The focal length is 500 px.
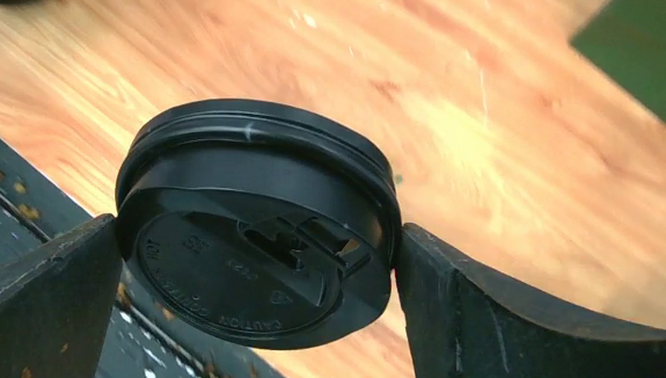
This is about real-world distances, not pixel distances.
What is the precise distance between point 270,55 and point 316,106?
5.2cm

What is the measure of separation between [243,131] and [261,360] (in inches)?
10.82

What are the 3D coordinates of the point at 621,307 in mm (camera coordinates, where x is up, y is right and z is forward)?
(-77, 187, 351)

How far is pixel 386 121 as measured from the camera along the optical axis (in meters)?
0.36

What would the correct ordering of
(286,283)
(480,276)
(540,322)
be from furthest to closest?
(286,283) > (480,276) > (540,322)

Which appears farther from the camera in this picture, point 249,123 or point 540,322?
point 249,123

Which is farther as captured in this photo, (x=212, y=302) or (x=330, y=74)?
(x=330, y=74)

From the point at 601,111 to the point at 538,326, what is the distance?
0.34 metres

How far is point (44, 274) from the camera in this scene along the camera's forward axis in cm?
9.5

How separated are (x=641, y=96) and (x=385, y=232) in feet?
1.01

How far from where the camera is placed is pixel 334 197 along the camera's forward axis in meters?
0.12

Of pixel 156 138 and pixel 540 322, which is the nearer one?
pixel 540 322

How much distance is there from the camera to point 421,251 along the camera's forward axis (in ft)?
0.40

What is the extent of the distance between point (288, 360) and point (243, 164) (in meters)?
0.26

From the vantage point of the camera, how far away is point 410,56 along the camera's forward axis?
1.191 feet

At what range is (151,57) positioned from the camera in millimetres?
358

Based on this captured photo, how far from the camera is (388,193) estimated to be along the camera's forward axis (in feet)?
0.41

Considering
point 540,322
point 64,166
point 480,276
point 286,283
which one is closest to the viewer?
point 540,322

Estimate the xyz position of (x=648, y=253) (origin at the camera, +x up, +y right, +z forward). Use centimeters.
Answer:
(-4.2, 20.7, 35.4)

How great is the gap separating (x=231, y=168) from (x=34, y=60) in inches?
13.10

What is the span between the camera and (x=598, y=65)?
36.3 centimetres

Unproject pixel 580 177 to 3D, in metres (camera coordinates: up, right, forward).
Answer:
(0.008, 0.167, 0.358)

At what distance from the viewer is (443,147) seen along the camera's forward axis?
14.07 inches
